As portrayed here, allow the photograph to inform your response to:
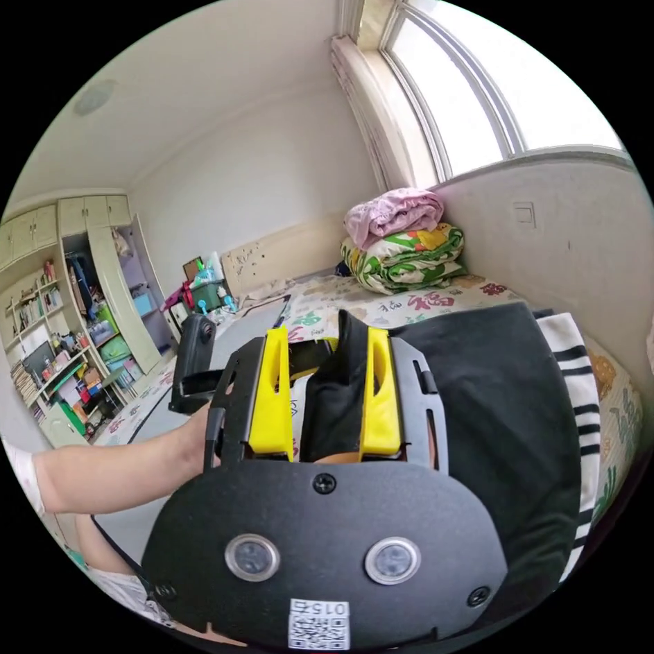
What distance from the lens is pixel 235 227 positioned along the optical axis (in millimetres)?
2209

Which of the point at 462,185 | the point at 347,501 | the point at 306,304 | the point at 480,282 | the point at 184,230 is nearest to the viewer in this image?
the point at 347,501

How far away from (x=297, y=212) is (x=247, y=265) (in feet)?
3.006

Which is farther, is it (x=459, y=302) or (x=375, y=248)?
(x=375, y=248)

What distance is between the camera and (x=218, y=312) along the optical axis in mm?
1956

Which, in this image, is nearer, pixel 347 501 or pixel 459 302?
pixel 347 501

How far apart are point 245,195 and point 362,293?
2029 mm

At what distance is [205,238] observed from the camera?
2.259 meters

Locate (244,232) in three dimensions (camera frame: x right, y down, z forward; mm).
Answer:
(-1056, -1216, 2238)

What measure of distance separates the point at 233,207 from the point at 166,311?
1.625m

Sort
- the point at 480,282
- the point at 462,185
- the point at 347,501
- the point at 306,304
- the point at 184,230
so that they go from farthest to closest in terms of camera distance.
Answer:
the point at 184,230 > the point at 306,304 > the point at 480,282 > the point at 462,185 > the point at 347,501

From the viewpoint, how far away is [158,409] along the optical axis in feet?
2.067

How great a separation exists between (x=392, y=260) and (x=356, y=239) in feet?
0.942

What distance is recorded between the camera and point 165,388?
0.809m

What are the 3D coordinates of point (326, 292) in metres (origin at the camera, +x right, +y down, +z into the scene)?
(-0.006, -0.281, 1.574)

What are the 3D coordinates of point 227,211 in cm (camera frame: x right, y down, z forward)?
(-129.6, -150.7, 212.3)

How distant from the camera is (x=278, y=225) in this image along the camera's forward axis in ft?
7.198

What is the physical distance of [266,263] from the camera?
2.349 m

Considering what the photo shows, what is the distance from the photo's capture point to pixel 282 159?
184.3cm

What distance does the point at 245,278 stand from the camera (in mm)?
2416

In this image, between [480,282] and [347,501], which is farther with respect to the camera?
[480,282]

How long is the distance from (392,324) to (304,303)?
0.779 meters

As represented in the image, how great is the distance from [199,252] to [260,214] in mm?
1046
